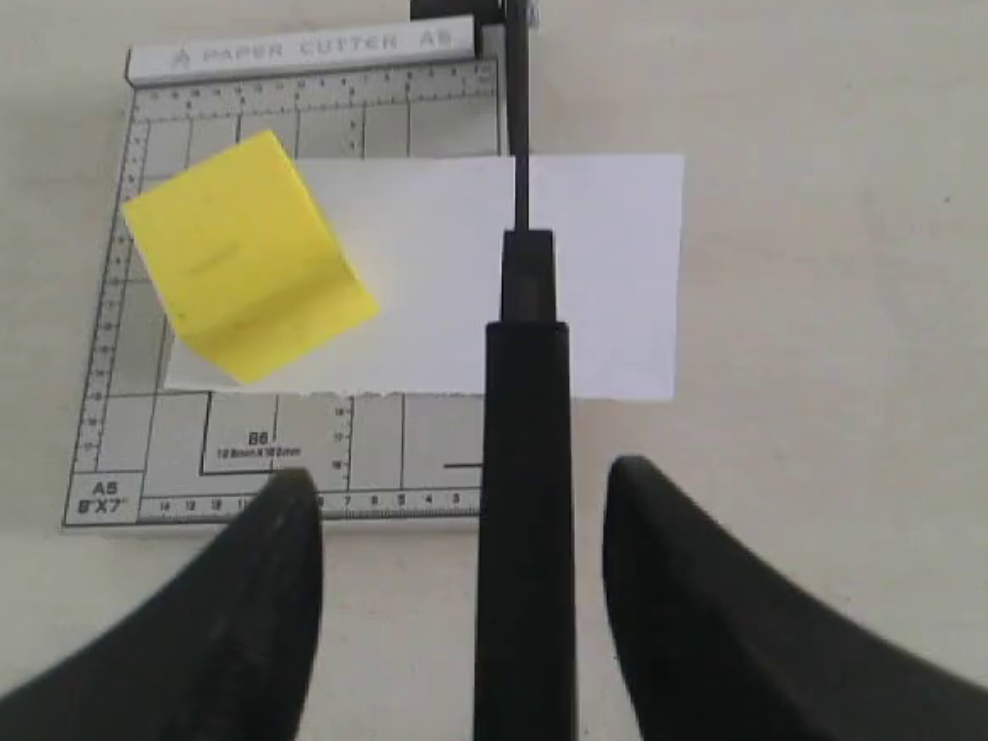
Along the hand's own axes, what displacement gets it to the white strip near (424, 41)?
1.2 cm to the left, 4.7 cm up, 31.6 cm forward
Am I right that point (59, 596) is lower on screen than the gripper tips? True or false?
true
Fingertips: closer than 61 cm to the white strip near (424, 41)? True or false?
true
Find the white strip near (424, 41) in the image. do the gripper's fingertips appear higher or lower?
lower
